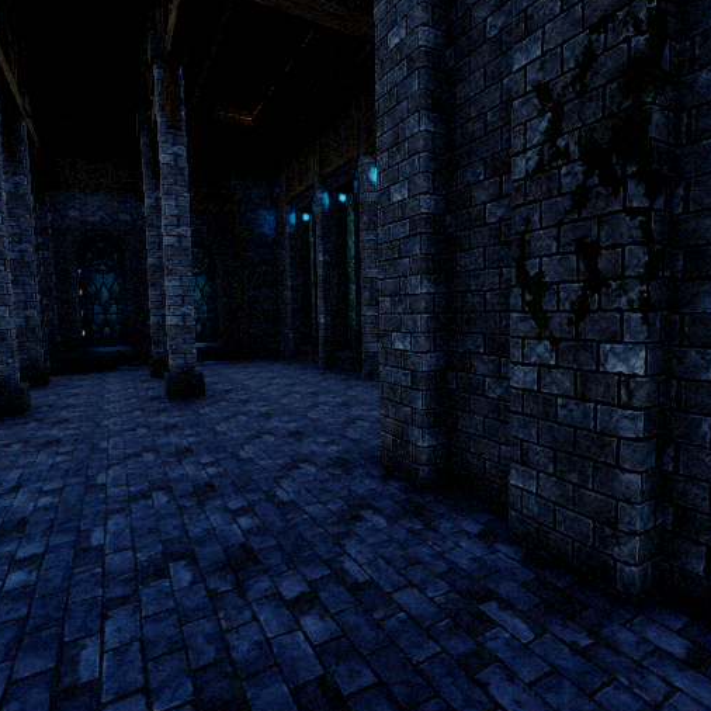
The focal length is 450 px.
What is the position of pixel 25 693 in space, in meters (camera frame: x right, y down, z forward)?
(-1.51, 1.56, 2.21)

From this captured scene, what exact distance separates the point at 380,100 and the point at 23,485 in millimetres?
5522

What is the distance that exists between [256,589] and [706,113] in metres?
3.80

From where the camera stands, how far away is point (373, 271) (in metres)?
11.7

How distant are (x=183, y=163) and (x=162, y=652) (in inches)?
366

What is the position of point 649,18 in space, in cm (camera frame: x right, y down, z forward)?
(157, -179, 227)

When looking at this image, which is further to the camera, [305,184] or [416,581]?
[305,184]

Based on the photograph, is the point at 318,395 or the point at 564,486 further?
the point at 318,395

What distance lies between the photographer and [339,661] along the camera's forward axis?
7.46ft

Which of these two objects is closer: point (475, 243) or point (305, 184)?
point (475, 243)

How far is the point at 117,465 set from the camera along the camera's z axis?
5470 millimetres

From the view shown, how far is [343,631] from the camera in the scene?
2.48 meters

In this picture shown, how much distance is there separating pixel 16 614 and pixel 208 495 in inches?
69.8

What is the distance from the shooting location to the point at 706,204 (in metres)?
2.31

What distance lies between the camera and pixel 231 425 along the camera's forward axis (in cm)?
729

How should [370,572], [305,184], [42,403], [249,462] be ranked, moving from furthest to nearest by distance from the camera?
[305,184] > [42,403] > [249,462] > [370,572]

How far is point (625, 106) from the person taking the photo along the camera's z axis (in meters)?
2.39

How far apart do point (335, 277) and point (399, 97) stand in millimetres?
9519

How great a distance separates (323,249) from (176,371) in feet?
21.1

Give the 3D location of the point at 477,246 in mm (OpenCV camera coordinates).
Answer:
(1089, -965, 3910)

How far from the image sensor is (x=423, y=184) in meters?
4.13

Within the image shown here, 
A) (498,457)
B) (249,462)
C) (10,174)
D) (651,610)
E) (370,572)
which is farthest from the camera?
(10,174)

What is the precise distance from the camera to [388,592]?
2.80 meters
